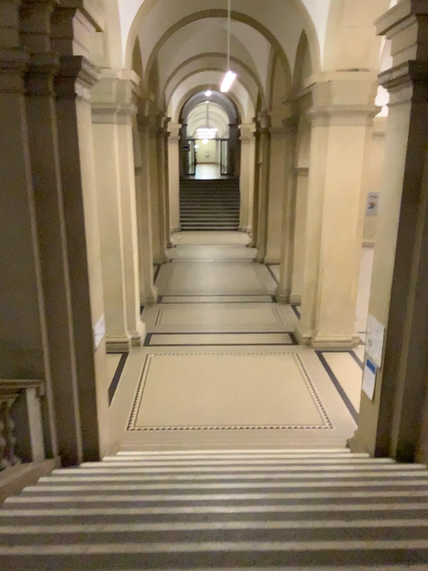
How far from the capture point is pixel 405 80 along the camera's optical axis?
4184mm

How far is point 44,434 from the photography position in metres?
4.35

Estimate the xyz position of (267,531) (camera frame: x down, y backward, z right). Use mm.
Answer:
(1337, -2504, 289)

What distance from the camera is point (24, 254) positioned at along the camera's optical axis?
410 cm

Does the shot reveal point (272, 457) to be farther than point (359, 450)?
No

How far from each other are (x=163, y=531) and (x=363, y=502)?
52.7 inches

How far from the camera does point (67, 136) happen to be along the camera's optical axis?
404 centimetres

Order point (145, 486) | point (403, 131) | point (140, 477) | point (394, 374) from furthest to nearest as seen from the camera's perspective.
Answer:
point (394, 374) > point (403, 131) > point (140, 477) > point (145, 486)

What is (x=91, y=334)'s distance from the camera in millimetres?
4656

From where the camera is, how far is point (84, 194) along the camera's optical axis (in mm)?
4332

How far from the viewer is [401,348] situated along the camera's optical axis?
4.62 meters

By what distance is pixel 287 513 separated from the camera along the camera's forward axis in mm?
2816

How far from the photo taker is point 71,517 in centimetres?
274

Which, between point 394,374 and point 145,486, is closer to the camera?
point 145,486

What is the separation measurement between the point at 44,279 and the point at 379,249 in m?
3.22

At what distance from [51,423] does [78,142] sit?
2584 millimetres

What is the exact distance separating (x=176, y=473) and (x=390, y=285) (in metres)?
2.63

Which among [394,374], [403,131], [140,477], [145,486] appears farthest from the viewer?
[394,374]

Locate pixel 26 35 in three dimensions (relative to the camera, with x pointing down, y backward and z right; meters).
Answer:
(-1.92, -3.71, -1.47)

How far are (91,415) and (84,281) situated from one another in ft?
4.55

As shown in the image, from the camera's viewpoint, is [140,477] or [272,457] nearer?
[140,477]

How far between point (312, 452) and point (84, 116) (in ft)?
12.7

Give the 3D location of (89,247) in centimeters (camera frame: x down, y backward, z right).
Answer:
(-30, -445, -117)
